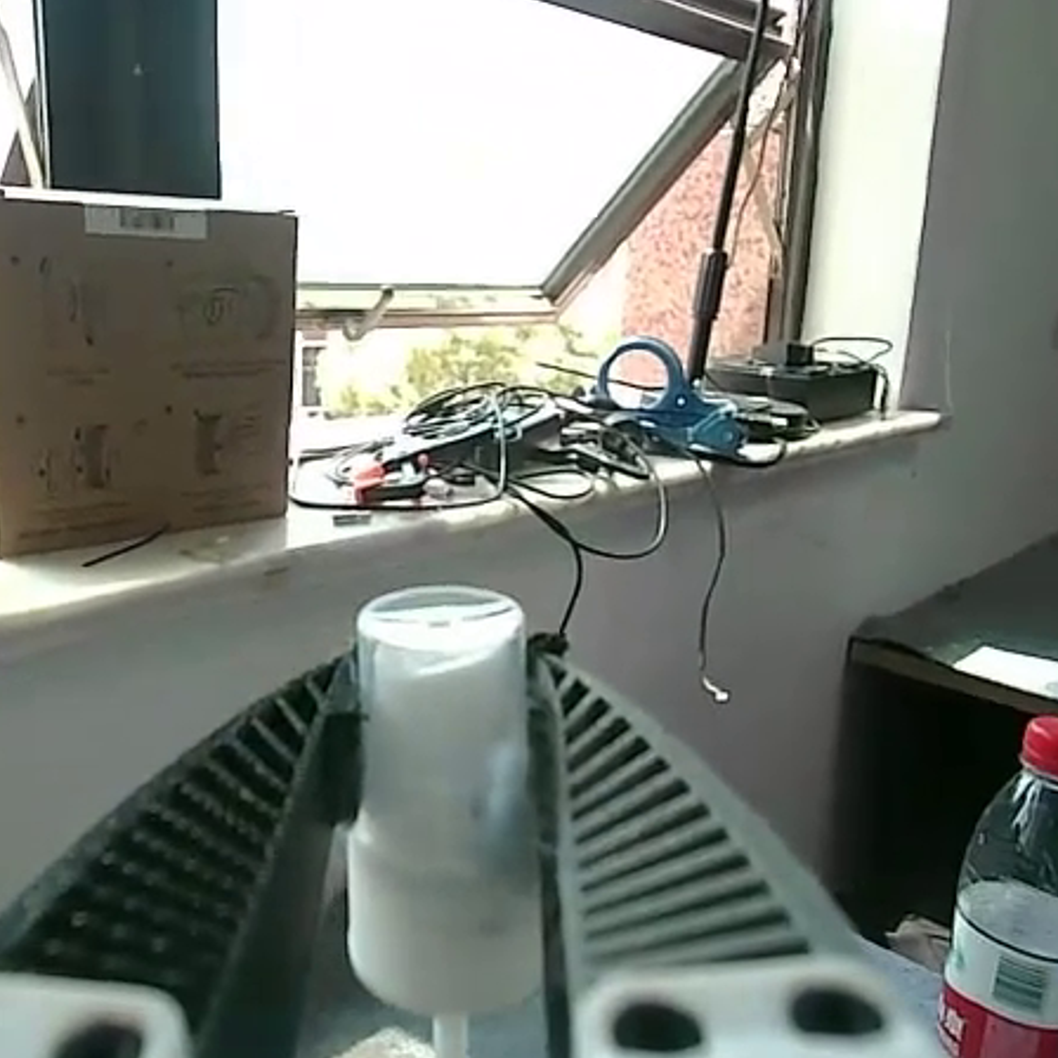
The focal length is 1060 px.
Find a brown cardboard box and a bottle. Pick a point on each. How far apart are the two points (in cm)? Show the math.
Brown cardboard box: pixel (121, 331), depth: about 56.3 cm
Bottle: pixel (1035, 898), depth: about 48.5 cm
Offset across the image: about 51.4 cm
Depth offset = 56.3 - 48.5 = 7.8 cm
Distance = sqrt(offset across the image^2 + depth offset^2) = sqrt(51.4^2 + 7.8^2) = 52.0 cm
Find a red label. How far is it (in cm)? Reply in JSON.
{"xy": [1004, 1052], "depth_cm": 49.7}
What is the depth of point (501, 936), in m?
0.131
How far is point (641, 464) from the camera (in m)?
0.821
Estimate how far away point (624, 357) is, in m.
0.972
